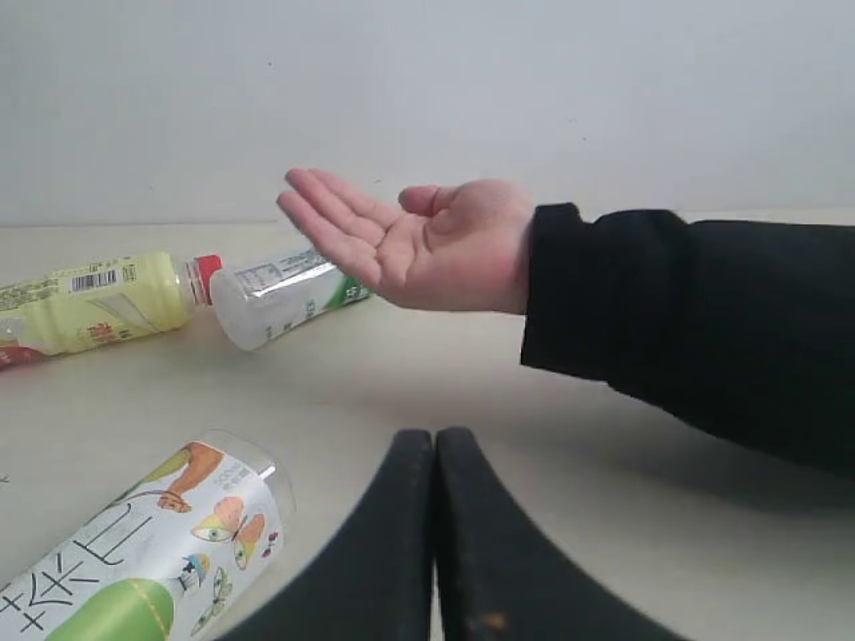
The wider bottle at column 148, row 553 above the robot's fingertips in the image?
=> no
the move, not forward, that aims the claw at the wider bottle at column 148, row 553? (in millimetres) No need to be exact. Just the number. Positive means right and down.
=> (-114, 122)
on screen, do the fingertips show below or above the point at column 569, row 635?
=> above
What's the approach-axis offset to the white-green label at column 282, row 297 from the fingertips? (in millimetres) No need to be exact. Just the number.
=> 356
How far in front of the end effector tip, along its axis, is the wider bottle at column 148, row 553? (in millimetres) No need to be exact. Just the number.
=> 120
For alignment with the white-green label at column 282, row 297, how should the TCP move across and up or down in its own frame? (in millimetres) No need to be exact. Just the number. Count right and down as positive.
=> (-103, 97)
